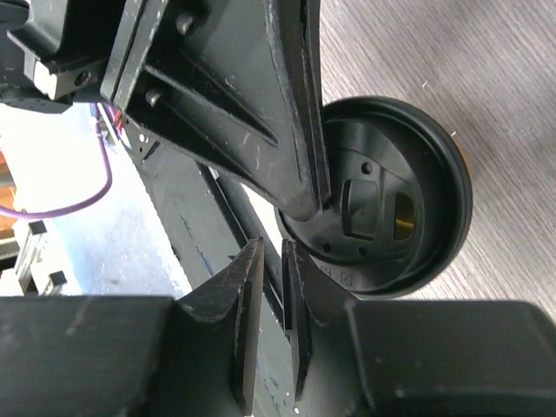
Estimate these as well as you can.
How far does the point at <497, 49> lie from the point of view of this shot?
Approximately 0.179 m
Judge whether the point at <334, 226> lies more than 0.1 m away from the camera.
Yep
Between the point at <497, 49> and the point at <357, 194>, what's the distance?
Approximately 0.124 m
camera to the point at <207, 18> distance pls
Approximately 0.099 m
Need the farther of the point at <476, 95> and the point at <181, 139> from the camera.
The point at <476, 95>
